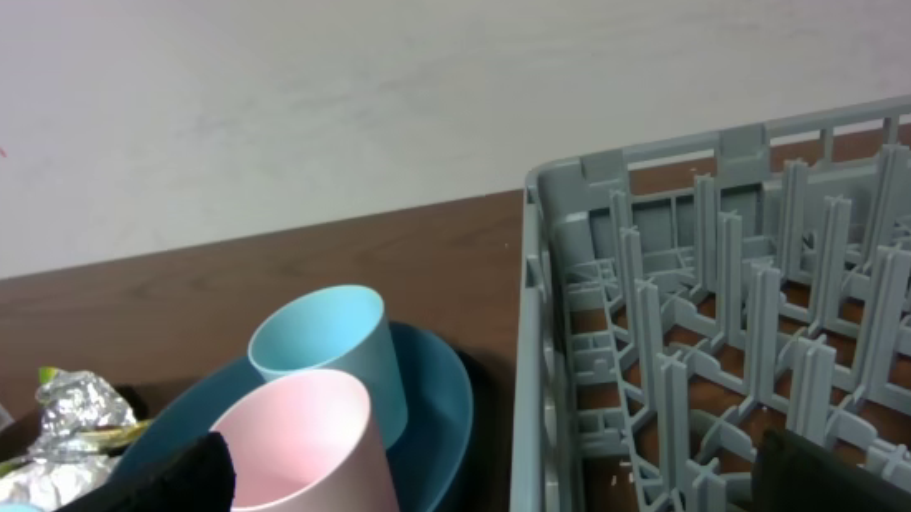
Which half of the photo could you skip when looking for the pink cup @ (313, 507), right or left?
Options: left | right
right

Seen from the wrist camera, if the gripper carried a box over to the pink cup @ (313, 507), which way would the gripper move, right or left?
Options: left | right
left

